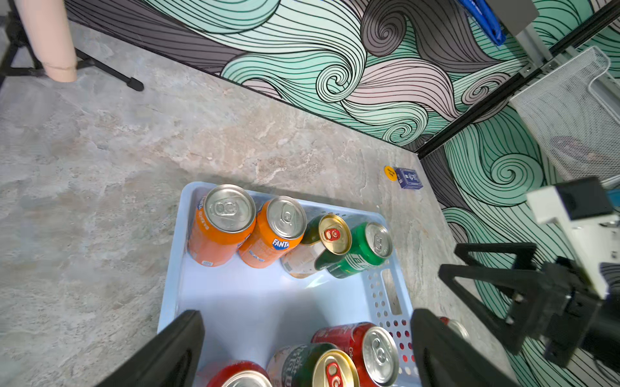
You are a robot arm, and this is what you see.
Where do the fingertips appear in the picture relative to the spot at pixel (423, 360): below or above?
above
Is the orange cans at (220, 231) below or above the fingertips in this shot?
above
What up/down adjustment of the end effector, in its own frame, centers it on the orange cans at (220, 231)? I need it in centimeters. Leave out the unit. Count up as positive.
-3.9
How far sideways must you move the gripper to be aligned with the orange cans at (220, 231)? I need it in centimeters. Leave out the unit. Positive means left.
8.6
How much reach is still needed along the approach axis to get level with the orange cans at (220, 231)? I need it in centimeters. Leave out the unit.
11.8
